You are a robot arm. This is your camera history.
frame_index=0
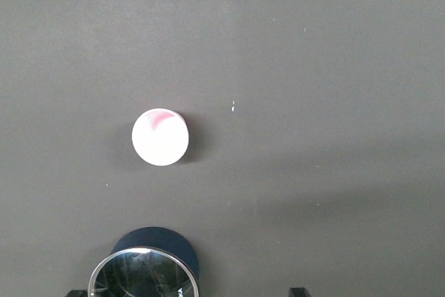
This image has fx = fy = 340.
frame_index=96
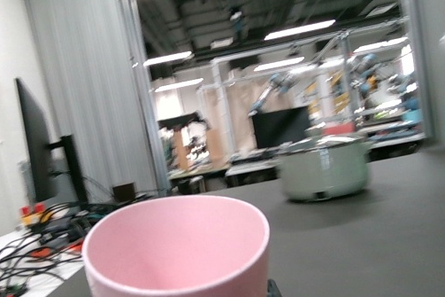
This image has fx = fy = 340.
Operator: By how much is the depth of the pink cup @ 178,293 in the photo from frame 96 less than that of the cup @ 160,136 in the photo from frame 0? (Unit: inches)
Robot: 14.8 inches.
